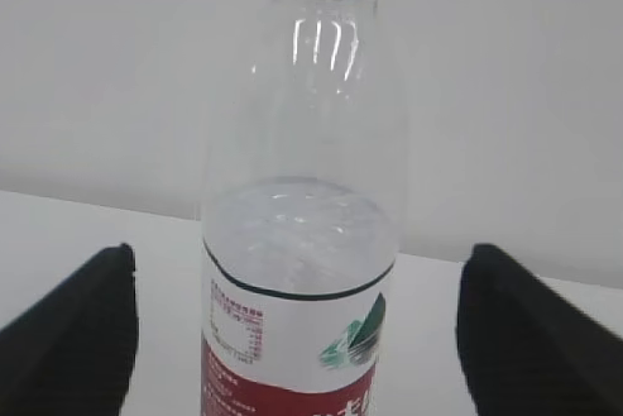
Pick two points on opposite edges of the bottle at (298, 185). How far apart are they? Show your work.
True span: about 13.3 cm
Endpoints: (206, 181), (405, 190)
Span in the image = sqrt((405 - 206)^2 + (190 - 181)^2) = 199 px
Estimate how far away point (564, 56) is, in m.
0.347
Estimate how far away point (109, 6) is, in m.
0.373
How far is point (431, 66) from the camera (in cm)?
35.9
